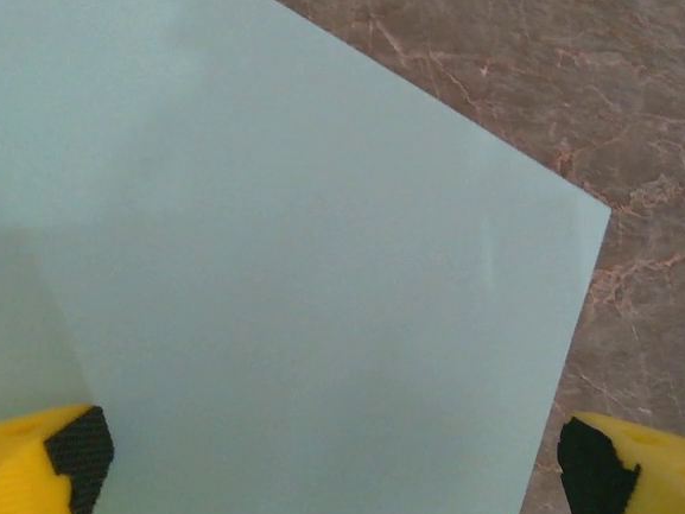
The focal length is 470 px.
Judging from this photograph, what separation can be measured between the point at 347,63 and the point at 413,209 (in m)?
0.042

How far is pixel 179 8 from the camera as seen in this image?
0.110 metres

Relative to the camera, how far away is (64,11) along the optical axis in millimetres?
102

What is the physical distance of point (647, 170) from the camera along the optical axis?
5.77 inches

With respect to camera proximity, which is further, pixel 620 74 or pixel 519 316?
pixel 620 74

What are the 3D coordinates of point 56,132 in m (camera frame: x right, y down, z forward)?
(-0.061, -0.027, 0.097)

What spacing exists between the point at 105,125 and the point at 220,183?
1.09 inches

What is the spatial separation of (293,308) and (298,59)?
0.204 ft

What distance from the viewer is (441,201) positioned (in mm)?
122

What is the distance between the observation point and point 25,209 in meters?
0.092

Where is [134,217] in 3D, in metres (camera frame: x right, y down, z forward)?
(-0.045, -0.008, 0.099)

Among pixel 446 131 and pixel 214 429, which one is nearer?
pixel 214 429

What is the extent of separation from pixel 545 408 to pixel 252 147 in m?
0.099

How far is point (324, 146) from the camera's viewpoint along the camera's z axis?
115 millimetres

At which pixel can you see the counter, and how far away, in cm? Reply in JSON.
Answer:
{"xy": [625, 87], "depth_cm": 15.0}

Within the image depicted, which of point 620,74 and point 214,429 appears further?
point 620,74

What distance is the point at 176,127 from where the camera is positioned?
105 millimetres

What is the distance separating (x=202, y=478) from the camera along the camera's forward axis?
94 mm
